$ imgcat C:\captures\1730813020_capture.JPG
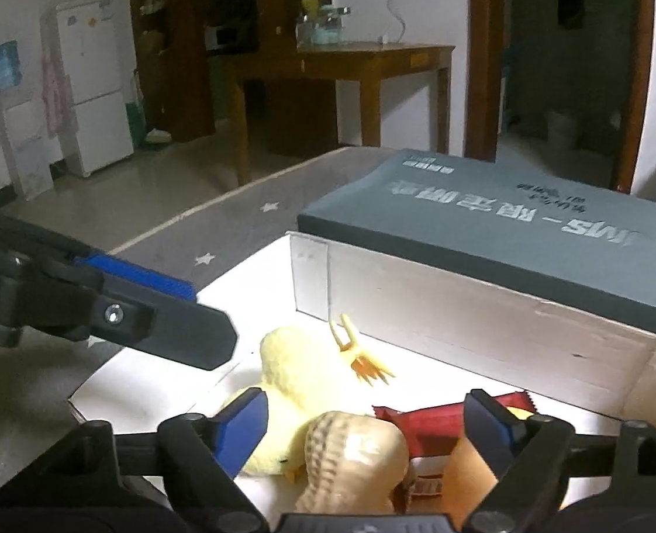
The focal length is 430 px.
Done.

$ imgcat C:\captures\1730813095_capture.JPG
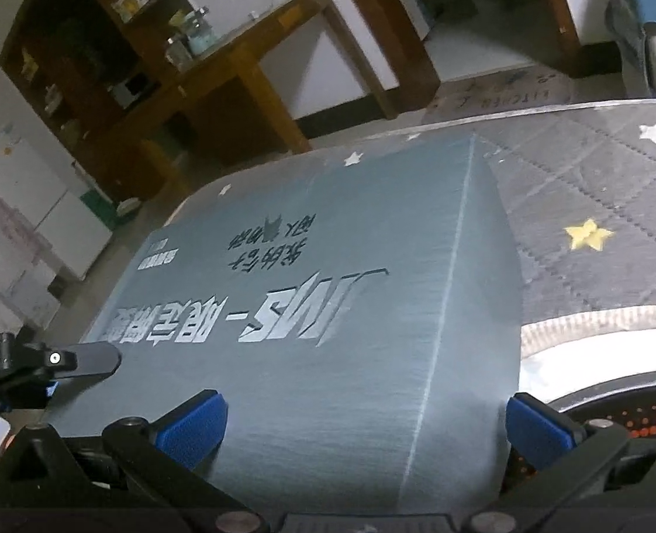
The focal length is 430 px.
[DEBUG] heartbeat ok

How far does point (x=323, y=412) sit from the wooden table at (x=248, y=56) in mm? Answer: My estimate is 1392 mm.
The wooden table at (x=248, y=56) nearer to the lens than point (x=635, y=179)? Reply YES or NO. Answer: NO
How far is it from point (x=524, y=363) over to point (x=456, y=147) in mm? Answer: Approximately 93 mm.
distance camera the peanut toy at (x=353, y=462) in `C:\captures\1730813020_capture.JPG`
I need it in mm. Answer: 154 mm.
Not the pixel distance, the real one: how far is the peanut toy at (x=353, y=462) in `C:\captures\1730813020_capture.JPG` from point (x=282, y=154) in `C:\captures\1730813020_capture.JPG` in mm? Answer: 2927 mm
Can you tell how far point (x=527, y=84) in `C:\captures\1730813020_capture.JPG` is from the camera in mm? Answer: Depth: 3186 mm.
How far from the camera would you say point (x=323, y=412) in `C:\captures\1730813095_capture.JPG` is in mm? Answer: Around 115 mm.
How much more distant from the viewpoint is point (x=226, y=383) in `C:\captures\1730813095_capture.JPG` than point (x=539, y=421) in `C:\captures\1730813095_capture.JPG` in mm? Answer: Roughly 50 mm.
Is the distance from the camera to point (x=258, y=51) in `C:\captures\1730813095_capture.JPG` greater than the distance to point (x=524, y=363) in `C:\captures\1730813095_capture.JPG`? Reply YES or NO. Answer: YES
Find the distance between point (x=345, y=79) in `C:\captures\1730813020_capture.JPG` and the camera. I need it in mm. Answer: 1462 mm or so.
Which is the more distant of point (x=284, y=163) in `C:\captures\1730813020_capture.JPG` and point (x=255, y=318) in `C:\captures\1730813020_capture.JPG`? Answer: point (x=284, y=163) in `C:\captures\1730813020_capture.JPG`
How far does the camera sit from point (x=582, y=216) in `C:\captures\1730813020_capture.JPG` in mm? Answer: Roughly 293 mm.
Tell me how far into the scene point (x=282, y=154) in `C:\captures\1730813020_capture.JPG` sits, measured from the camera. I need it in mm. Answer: About 2933 mm from the camera.
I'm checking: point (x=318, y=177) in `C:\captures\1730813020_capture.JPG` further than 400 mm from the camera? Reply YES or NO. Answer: YES
